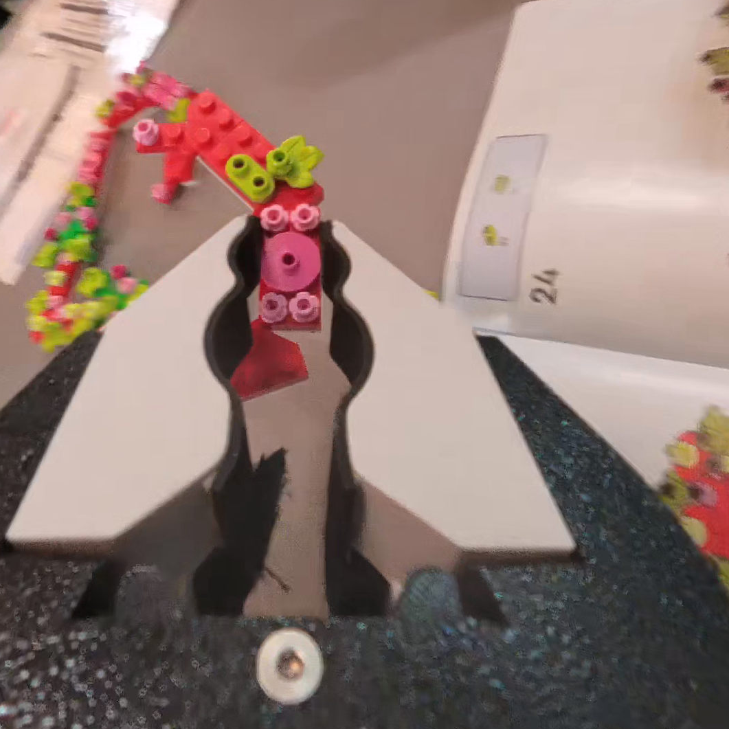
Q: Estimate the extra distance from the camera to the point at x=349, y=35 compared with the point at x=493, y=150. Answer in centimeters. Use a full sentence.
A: Along the optical axis, the point at x=349, y=35 is offset behind the point at x=493, y=150 by 5.2cm.
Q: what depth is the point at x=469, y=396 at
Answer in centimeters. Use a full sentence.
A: The distance from the camera to the point at x=469, y=396 comes out to 8.8cm.
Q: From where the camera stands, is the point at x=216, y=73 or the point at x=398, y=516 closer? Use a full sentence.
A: Of the point at x=398, y=516 and the point at x=216, y=73, the one nearer the lens is the point at x=398, y=516.
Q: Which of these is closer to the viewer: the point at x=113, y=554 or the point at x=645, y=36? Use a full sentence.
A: When the point at x=113, y=554 and the point at x=645, y=36 are compared by distance to the camera, the closer is the point at x=113, y=554.
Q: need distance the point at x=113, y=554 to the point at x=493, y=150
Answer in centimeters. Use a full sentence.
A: The estimated distance from the point at x=493, y=150 to the point at x=113, y=554 is 16.0cm.
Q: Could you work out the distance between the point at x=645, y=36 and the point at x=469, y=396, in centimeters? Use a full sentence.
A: A string stretched from the point at x=645, y=36 to the point at x=469, y=396 would measure 15.1cm.
